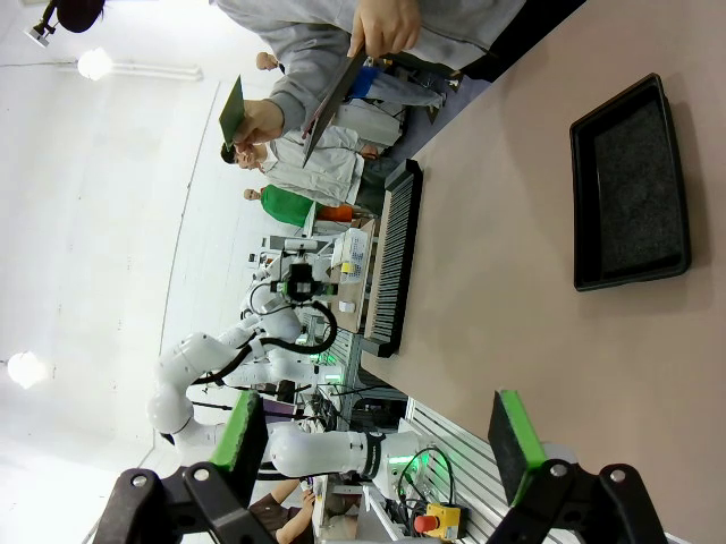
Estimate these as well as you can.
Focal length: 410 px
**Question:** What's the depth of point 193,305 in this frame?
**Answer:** About 5.35 m.

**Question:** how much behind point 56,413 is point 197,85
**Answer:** About 0.95 m.

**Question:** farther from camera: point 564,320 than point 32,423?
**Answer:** No.

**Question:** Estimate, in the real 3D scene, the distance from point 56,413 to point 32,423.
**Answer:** About 0.46 m.

